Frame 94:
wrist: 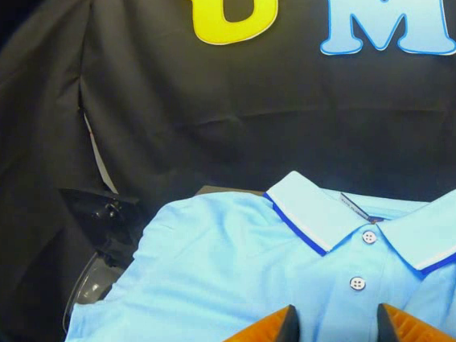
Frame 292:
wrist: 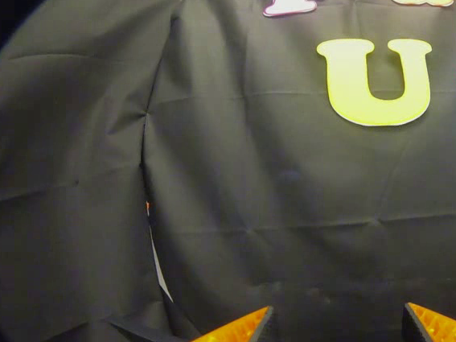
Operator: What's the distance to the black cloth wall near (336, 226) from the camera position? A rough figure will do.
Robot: 583 millimeters
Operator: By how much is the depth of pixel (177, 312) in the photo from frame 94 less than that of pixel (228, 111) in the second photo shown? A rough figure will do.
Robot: 530 millimeters
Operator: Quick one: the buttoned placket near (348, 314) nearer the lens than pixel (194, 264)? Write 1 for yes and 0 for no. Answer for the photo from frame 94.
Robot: 1
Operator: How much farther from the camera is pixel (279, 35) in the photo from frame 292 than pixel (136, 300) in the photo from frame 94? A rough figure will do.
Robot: 521 millimeters
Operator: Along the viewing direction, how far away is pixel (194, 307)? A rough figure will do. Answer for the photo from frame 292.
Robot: 658 millimeters
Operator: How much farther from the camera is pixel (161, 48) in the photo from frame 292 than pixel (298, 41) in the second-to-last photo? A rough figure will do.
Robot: 123 millimeters
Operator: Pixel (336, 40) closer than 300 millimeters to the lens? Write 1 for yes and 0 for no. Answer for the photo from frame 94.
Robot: 0
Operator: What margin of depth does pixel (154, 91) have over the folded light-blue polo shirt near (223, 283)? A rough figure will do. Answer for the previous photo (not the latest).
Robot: 692 millimeters
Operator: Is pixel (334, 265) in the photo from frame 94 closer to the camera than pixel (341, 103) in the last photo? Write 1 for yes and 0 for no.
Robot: 1
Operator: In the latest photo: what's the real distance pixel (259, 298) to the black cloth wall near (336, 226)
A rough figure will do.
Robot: 305 millimeters
